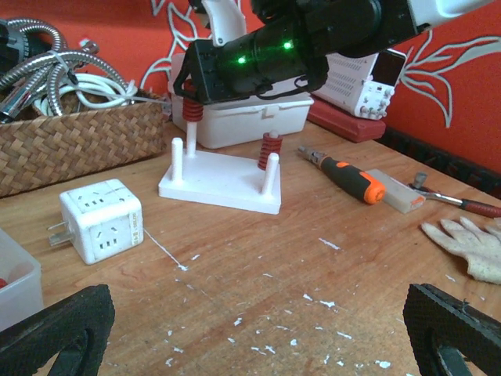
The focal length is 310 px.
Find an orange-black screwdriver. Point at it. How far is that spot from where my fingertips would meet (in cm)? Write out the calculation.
Where the fingertips would meet: at (258, 299), depth ≈ 9.5 cm
Orange-black screwdriver: at (355, 182), depth ≈ 45.2 cm
Forward = object depth - fingertip depth = 45.2 - 9.5 = 35.7 cm
Right of the fingertips ≈ 14.7 cm
Down from the fingertips ≈ -4.8 cm
Total distance = sqrt(forward^2 + right^2 + down^2) = sqrt(35.7^2 + 14.7^2 + (-4.8)^2) = 38.9 cm
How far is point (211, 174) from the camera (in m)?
0.43
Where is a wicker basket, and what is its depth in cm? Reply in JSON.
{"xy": [45, 150], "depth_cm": 34.9}
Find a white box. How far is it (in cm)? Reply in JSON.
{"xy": [21, 301], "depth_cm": 18.9}
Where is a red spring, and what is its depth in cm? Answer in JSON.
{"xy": [272, 141], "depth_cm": 44.2}
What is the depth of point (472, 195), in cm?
53.6
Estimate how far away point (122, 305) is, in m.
0.26
